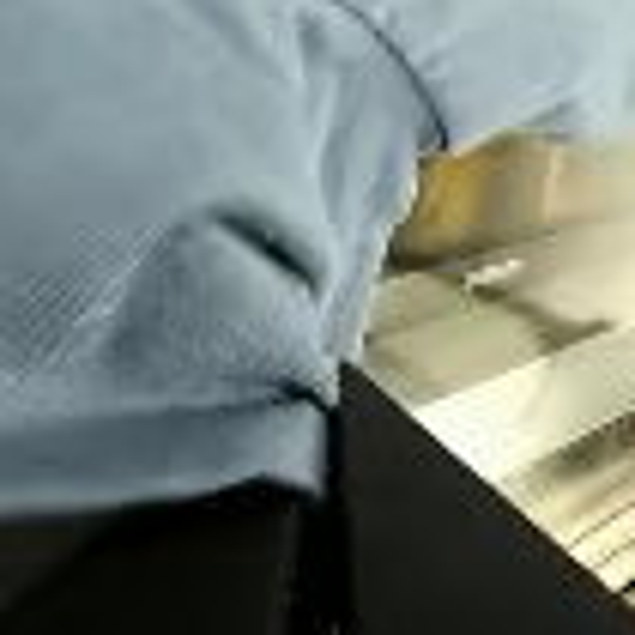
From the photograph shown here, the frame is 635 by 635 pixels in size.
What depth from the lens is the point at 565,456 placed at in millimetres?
453

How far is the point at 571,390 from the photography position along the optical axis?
0.425 m

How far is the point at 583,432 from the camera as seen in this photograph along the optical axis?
454mm

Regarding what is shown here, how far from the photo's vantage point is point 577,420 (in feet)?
1.447

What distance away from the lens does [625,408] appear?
463mm

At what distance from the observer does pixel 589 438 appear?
460 mm

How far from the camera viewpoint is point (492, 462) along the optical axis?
1.338 ft
